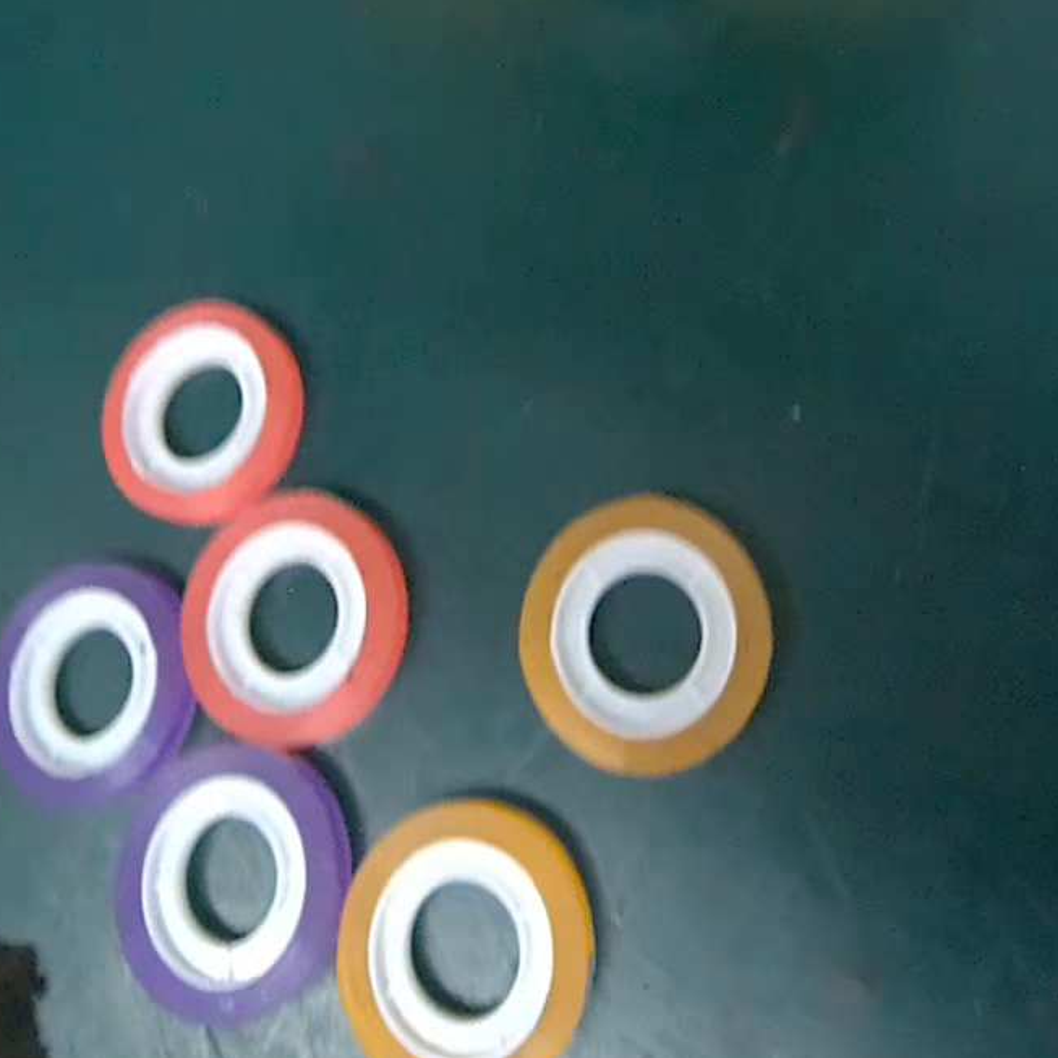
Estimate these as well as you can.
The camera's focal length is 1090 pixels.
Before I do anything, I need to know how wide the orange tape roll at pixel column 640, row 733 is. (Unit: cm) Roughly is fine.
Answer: ~5 cm
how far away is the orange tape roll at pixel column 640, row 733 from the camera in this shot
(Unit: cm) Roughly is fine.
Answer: ~23 cm
